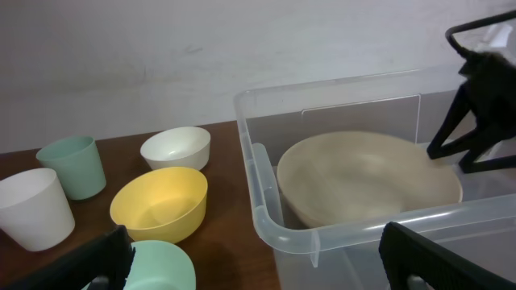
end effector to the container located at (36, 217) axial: 164 mm
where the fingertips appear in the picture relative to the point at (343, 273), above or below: above
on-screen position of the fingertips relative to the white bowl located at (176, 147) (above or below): below
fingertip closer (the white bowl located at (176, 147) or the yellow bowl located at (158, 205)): the yellow bowl
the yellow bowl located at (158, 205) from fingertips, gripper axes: left by 144 mm; down by 168 mm; forward by 226 mm
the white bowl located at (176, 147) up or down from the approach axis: down
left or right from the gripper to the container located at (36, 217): left
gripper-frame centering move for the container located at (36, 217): left by 261 mm; down by 138 mm
